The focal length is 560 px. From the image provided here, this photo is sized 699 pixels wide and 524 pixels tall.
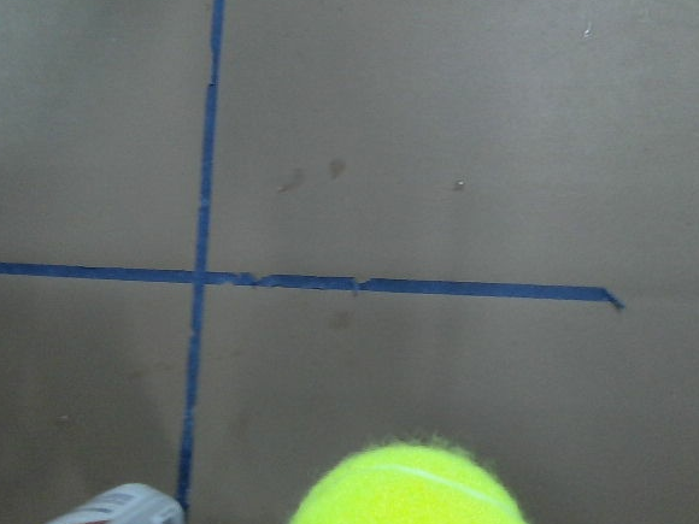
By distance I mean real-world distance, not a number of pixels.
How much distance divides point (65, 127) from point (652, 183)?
479 millimetres

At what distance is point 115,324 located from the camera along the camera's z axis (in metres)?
0.46

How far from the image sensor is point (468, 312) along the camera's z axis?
0.41 metres

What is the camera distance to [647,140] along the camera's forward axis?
39.7 cm

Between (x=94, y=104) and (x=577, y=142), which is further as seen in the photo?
(x=94, y=104)

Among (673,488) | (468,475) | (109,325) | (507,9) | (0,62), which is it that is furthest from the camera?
(0,62)

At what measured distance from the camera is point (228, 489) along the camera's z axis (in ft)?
1.40

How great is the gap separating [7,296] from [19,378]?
0.07 metres

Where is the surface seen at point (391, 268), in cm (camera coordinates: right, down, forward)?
(3.2, 0.5, 42.2)

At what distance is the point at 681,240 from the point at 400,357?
0.701 ft

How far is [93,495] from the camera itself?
447 mm

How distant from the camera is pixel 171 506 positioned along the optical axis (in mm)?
388

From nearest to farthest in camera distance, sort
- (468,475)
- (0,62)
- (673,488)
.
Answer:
(468,475) < (673,488) < (0,62)

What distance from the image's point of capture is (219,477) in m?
0.43

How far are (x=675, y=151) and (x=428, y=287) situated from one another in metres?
0.20

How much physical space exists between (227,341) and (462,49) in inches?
11.53

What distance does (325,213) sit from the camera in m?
0.44

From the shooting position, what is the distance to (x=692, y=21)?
0.40 metres

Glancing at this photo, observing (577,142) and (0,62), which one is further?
(0,62)

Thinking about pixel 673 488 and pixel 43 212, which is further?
pixel 43 212

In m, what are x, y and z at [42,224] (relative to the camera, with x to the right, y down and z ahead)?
(-0.265, -0.032, 0.484)

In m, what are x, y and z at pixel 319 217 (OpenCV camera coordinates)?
(-0.023, -0.035, 0.438)

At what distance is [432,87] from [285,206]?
0.15 m
